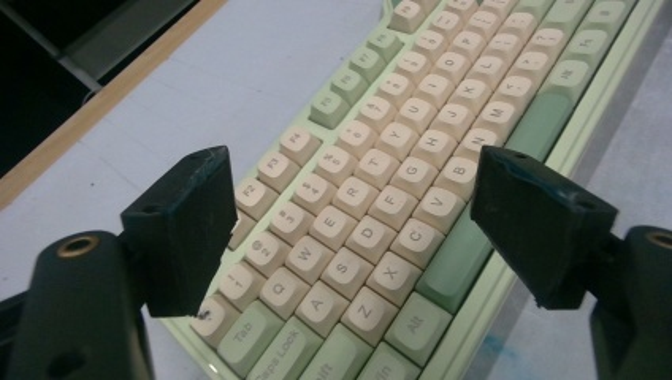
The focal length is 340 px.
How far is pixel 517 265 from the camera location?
0.088 m

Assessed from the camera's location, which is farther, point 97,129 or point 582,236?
point 97,129

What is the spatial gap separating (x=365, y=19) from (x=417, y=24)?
0.088 m

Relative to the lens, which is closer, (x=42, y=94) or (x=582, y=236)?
(x=582, y=236)

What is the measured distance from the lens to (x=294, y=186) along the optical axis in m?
0.182

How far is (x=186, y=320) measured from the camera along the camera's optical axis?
0.527 ft

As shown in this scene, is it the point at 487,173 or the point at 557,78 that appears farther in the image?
the point at 557,78

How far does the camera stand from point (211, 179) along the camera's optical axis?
0.301 feet

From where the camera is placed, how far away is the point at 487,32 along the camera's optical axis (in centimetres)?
19.6

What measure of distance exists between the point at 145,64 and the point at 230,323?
14.44 inches

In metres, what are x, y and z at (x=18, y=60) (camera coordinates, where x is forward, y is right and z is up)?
(1.208, -1.121, 0.457)

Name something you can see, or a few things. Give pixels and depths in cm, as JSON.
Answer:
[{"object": "keyboard", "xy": [412, 129], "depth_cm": 18.0}, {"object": "green space bar", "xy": [466, 244], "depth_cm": 14.0}]

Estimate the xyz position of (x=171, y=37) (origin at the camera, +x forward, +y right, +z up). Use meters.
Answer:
(0.410, -0.196, 0.184)

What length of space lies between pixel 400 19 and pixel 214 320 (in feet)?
0.662

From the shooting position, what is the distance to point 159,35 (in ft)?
4.791

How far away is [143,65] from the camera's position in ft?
1.312

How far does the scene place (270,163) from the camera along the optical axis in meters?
0.183

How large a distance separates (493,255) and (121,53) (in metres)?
1.678
